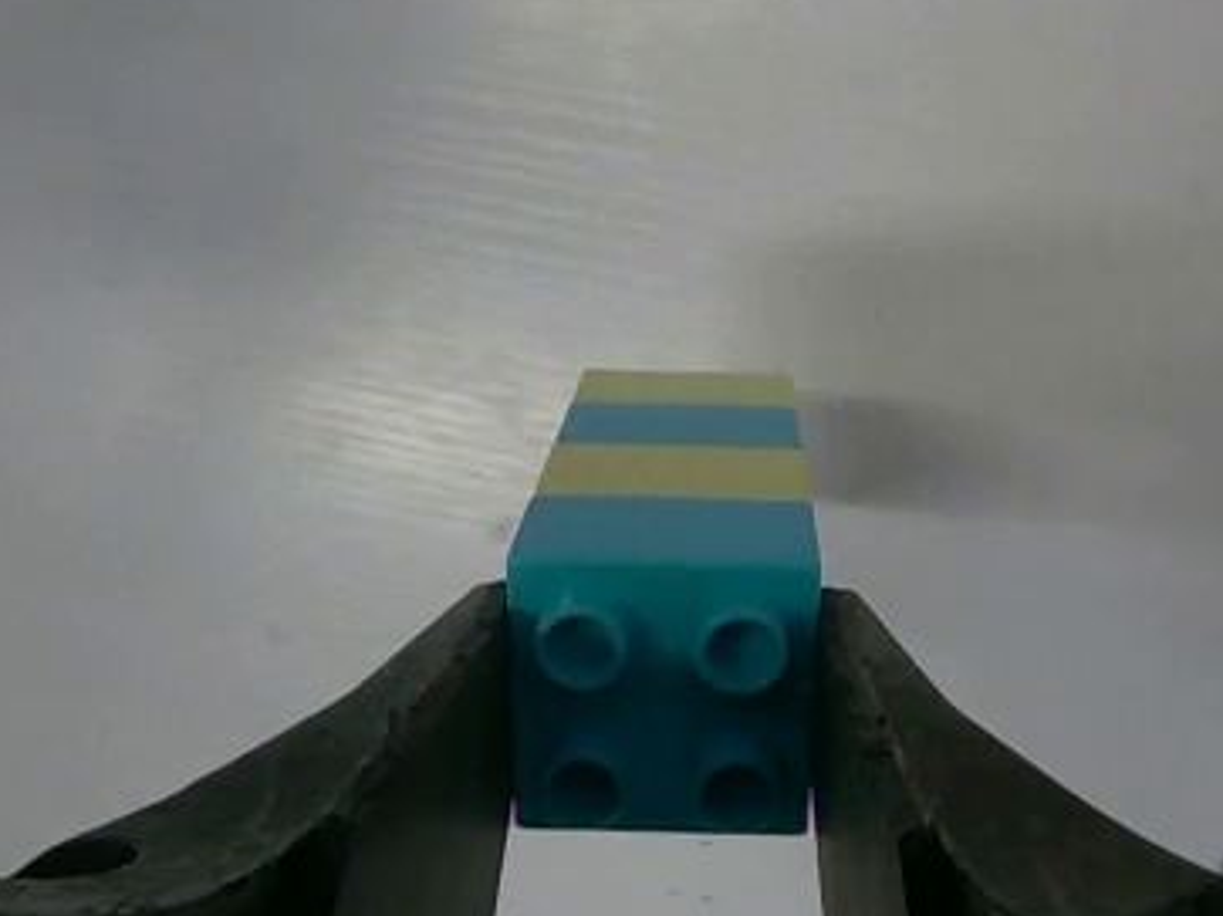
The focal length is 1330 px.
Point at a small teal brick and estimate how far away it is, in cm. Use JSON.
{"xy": [592, 420], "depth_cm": 18.1}
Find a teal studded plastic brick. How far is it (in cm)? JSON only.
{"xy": [667, 549], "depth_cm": 13.6}
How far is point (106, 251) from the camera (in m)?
0.282
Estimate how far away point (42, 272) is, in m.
0.285
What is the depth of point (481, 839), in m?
0.123
